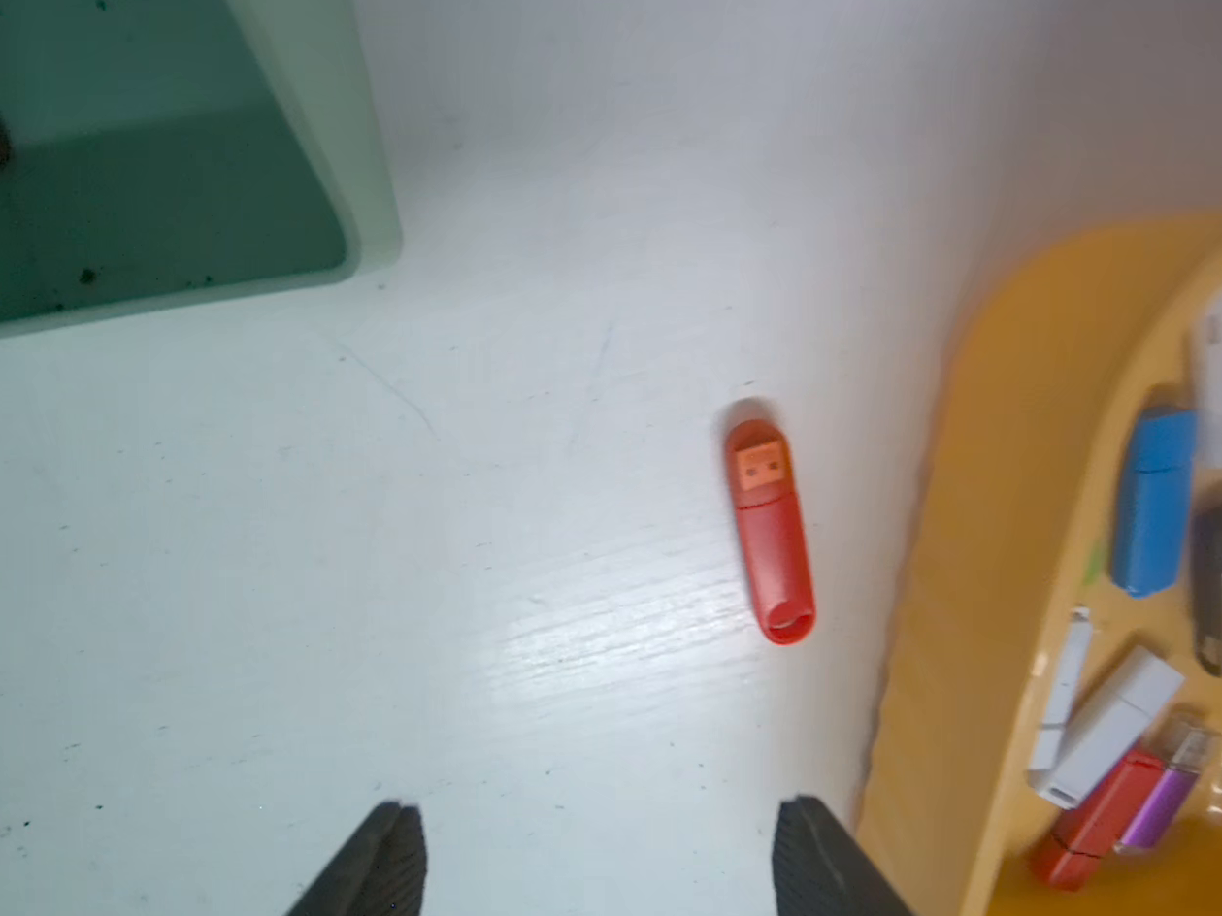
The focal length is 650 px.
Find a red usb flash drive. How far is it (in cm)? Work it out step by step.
Location: (772, 533)
Endpoints: (749, 419), (792, 645)
Span in pixels = √((792 - 749)² + (645 - 419)²) = 230 px
Actual span ≈ 6.5 cm
Distance = focal length · actual span / span in pixels = 650 · 6.5 / 230 = 18.4 cm
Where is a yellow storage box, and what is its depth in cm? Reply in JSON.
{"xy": [994, 452], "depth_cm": 15.0}
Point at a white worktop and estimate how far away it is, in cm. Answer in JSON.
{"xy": [188, 642], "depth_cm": 18.0}
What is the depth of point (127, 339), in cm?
15.5
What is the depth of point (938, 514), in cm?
17.7
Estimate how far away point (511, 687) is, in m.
0.195
